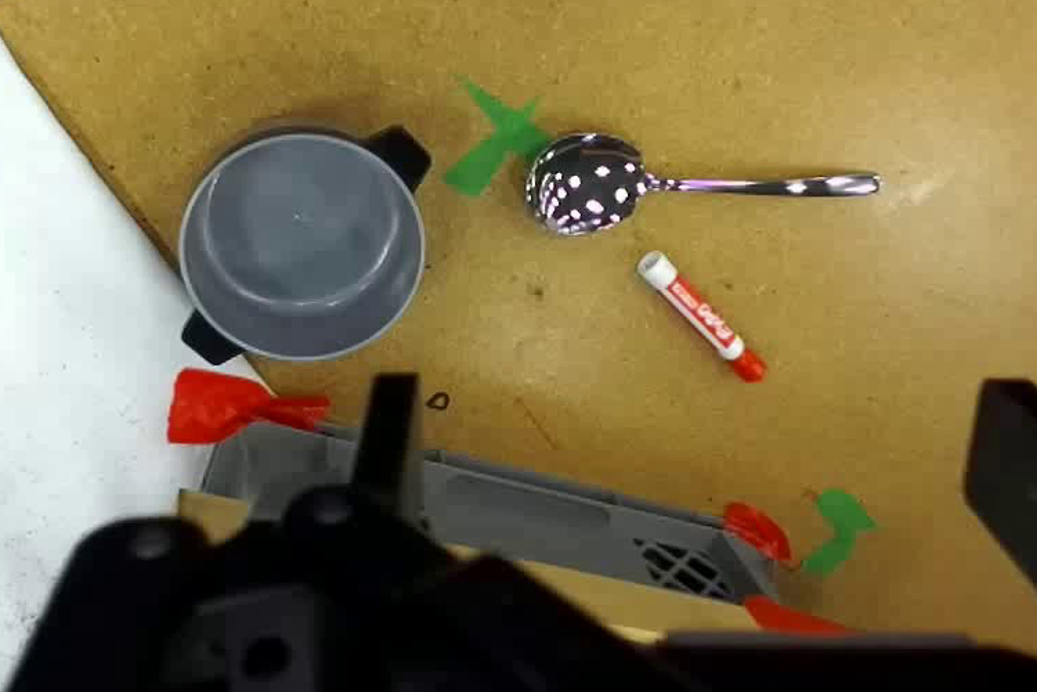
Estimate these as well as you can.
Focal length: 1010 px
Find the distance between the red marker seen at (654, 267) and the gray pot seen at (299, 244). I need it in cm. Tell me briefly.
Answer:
Roughly 21.3 cm in a straight line.
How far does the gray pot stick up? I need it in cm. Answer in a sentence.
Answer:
Its top is 5.8 cm up.
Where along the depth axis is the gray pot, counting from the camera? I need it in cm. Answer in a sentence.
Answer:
It's about 57.7 cm away.
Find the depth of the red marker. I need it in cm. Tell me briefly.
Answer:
Roughly 62.0 cm.
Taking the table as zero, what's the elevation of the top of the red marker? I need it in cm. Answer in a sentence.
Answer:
Its top is 1.6 cm up.
